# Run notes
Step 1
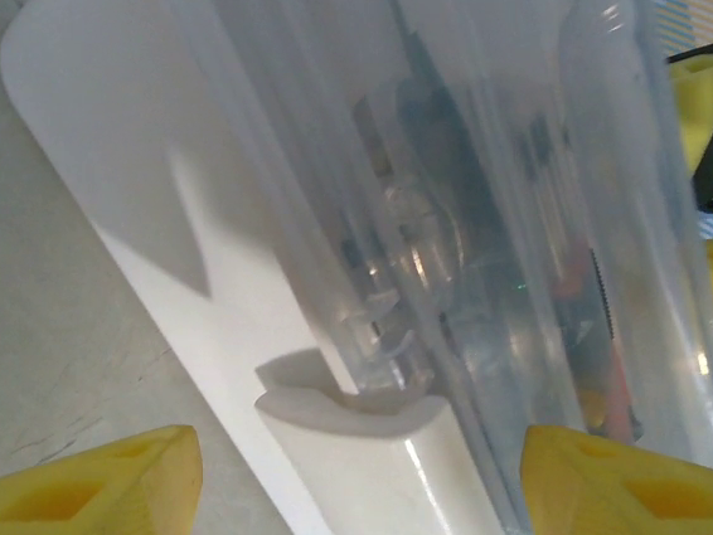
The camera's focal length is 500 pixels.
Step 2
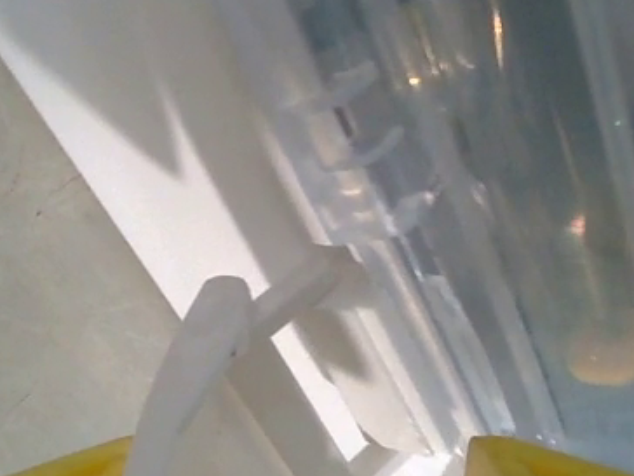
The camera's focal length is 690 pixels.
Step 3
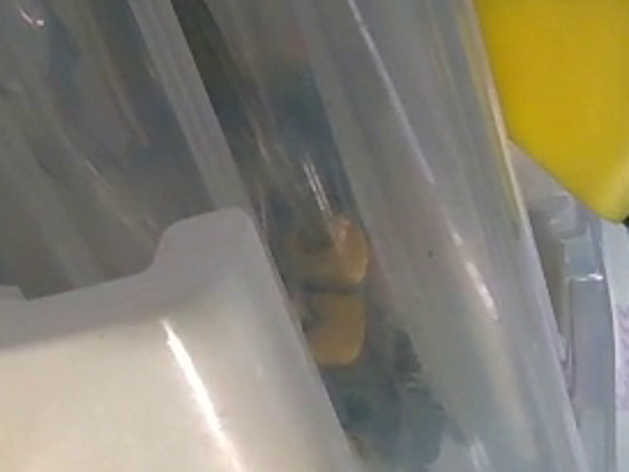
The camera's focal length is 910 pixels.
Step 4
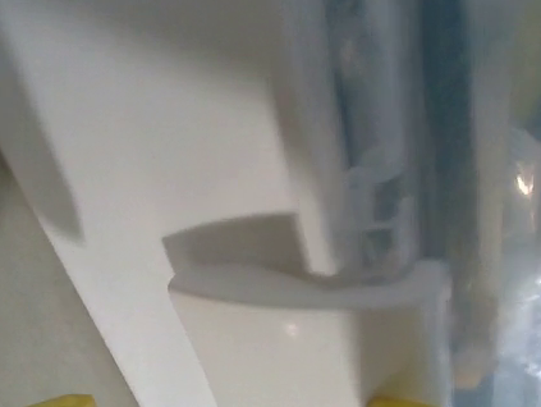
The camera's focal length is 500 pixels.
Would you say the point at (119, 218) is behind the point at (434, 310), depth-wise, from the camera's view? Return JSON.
{"answer": true}
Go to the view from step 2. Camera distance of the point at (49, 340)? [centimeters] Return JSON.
{"answer_cm": 13}
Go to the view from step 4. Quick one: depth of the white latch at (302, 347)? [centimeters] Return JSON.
{"answer_cm": 9}
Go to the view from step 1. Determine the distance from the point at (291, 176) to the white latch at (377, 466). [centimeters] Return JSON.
{"answer_cm": 5}
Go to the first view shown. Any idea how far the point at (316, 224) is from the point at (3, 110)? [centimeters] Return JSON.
{"answer_cm": 9}
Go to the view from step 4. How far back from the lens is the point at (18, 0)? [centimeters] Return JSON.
{"answer_cm": 8}
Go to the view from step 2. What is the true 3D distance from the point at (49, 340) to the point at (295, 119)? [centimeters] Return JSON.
{"answer_cm": 8}
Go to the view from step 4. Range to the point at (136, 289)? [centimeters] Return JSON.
{"answer_cm": 12}
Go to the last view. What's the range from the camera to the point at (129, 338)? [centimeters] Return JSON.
{"answer_cm": 13}
